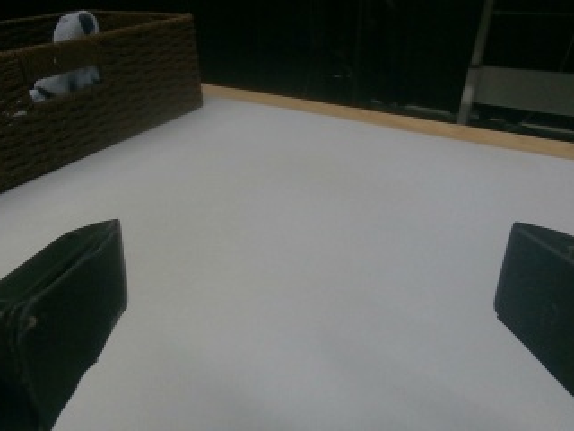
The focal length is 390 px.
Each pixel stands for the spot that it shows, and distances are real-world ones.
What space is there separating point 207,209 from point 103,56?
22.4cm

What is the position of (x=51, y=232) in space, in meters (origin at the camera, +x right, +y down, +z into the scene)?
(-0.195, 0.014, 0.313)

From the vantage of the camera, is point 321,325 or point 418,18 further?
point 418,18

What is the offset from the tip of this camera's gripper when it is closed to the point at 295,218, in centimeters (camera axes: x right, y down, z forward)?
(0.2, -0.4, 20.6)

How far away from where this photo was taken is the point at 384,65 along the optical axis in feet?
6.187

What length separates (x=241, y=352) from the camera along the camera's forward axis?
21.4 cm

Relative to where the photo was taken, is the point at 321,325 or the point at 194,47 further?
the point at 194,47

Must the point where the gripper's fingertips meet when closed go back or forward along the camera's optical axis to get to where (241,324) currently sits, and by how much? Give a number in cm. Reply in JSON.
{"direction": "forward", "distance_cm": 11.8}

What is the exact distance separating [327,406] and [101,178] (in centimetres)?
31.4

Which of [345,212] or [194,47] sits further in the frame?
[194,47]

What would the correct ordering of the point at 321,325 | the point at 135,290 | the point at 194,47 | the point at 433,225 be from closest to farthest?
the point at 321,325 < the point at 135,290 < the point at 433,225 < the point at 194,47

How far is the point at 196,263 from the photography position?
0.905 feet

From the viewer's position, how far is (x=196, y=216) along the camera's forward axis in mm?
326

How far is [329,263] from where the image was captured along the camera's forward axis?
0.892 feet

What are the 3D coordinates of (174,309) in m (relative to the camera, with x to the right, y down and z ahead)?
(-0.070, 0.059, 0.240)

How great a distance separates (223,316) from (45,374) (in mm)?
179

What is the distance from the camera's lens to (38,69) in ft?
1.187

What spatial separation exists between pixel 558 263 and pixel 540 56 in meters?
1.885

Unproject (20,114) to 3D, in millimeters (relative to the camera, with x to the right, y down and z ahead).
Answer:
(-255, -97, 359)

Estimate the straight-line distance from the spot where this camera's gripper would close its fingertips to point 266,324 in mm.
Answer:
132

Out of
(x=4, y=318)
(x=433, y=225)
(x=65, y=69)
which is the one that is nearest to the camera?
(x=4, y=318)

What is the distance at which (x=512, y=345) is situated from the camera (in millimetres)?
213

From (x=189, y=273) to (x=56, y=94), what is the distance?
0.271 m

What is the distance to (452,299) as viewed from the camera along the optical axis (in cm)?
24.2

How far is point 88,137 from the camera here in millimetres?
423

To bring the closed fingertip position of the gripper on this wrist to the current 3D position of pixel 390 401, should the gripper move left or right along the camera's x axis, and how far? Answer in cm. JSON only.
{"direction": "right", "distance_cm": 4.6}

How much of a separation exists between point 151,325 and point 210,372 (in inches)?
2.02
